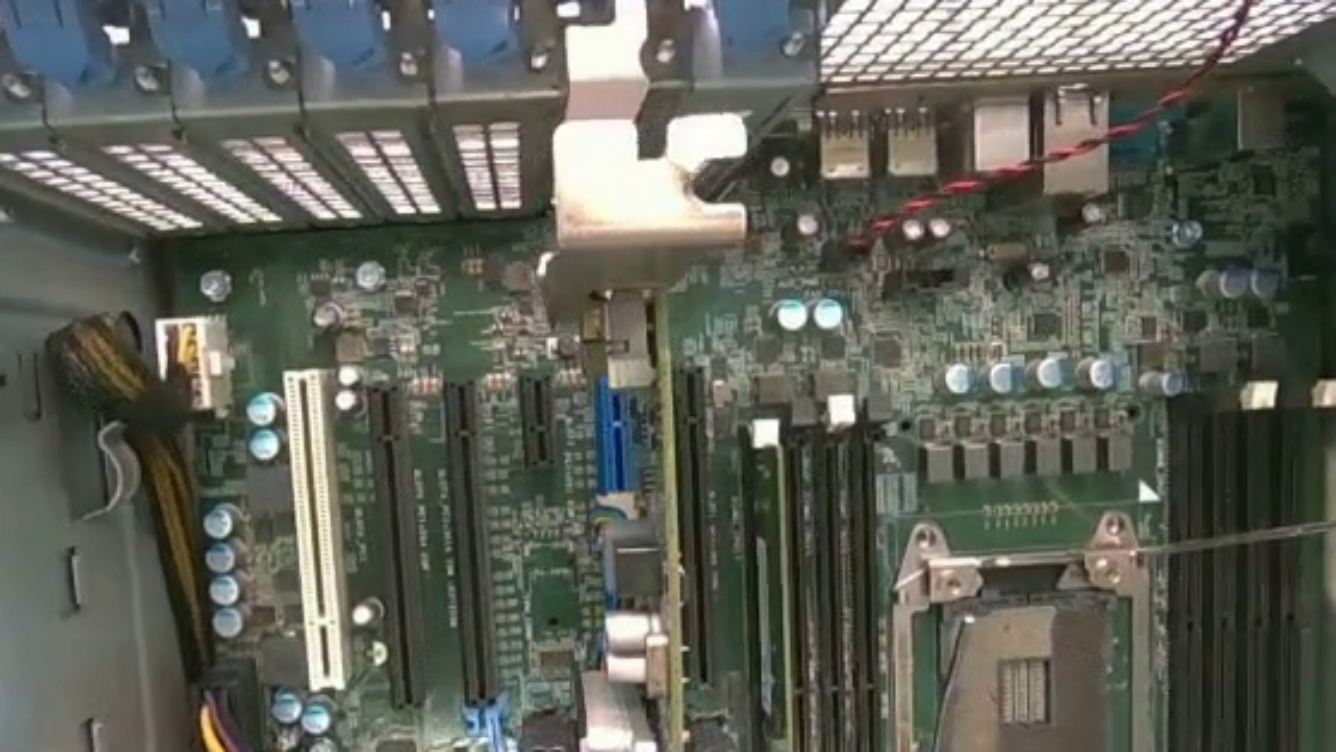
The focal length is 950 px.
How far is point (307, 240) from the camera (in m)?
0.254
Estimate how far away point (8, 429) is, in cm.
18.2
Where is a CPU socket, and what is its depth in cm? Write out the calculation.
Pixel: (1013, 693)
Edges: (896, 688), (1152, 688)
Size in pixels = 1152 − 896 = 256 px
Actual size ≈ 7.7 cm
Depth = focal length × actual size ÷ size in pixels = 950 × 7.7 ÷ 256 = 28.6 cm
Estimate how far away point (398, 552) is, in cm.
25.4
